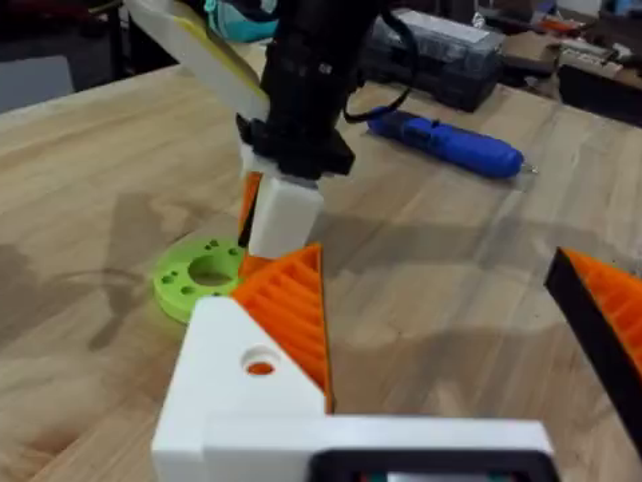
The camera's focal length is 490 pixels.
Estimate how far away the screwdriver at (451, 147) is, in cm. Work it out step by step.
Physical span: about 4.3 cm
Edge pixels: (447, 160), (458, 127)
Span in the image = sqrt((458 - 447)^2 + (160 - 127)^2) = 35 px
Depth = focal length * physical span / span in the image = 490 * 4.3 / 35 = 60.2 cm
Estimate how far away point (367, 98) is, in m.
0.78
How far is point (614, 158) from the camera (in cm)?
72.4
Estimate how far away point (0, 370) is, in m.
0.31
